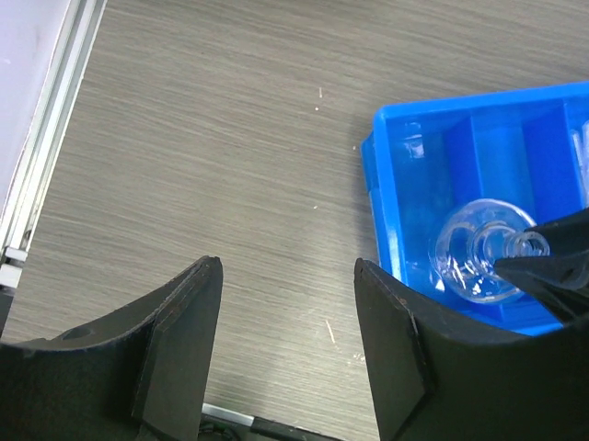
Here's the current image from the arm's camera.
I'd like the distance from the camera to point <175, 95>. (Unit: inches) 14.6
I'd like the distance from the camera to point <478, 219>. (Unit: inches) 9.7
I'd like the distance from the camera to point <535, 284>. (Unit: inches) 7.8
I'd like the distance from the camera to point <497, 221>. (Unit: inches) 9.4
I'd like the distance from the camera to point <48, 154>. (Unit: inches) 14.6
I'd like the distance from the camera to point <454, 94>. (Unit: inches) 14.7
